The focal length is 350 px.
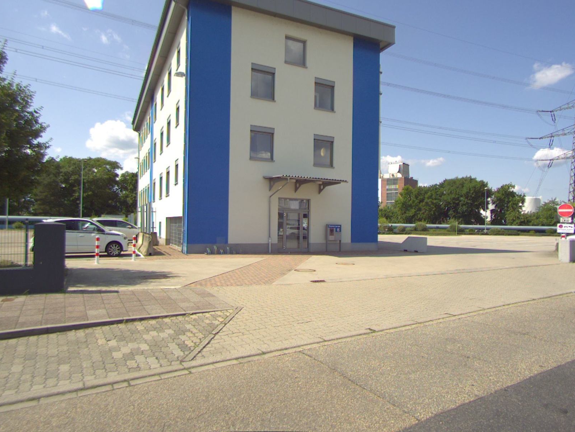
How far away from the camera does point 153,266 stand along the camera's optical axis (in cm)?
1037

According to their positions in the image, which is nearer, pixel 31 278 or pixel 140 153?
pixel 31 278

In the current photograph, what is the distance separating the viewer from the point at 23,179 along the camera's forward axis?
8.71 meters

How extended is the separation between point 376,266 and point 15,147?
36.6 ft

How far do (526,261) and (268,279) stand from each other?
11.6m

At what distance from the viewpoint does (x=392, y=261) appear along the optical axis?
13.8 meters

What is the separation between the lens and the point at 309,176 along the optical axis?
1705 cm

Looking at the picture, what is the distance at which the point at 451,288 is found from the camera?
8.85m

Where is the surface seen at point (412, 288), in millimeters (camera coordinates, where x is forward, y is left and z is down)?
(8682, -2999, 1688)

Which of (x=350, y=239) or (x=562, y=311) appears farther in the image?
(x=350, y=239)

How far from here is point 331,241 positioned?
65.6 feet

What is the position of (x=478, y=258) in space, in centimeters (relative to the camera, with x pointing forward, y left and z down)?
(1546, -809, 174)

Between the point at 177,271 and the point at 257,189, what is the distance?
30.0 feet

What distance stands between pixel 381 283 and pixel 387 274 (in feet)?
5.77

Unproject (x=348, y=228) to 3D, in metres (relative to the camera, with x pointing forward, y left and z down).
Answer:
(20.60, -3.51, 0.69)

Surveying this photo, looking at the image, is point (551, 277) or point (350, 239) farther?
point (350, 239)

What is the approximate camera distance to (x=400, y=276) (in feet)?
33.6

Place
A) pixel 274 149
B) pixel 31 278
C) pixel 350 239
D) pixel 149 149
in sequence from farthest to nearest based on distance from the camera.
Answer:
pixel 149 149, pixel 350 239, pixel 274 149, pixel 31 278

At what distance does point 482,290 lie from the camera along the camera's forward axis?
8637 mm

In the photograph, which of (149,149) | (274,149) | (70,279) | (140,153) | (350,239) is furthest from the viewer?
(140,153)

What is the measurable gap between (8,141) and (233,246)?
10545 millimetres

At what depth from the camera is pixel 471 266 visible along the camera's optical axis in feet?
42.6

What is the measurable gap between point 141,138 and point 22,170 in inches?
1132
